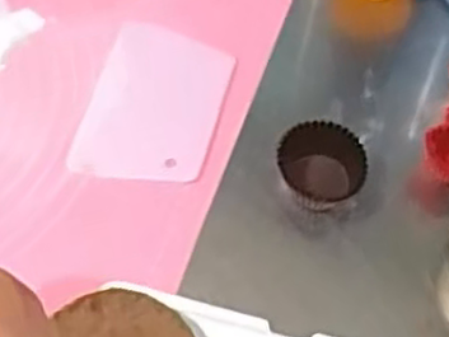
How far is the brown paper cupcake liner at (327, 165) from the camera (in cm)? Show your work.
Edge pixels: (322, 119), (322, 212)
True size ≈ 6.0 cm
Apparent size = 212 − 119 = 93 px
Focal length ≈ 920 px
Distance = focal length × true size / apparent size = 920 × 6.0 / 93 = 59.4 cm
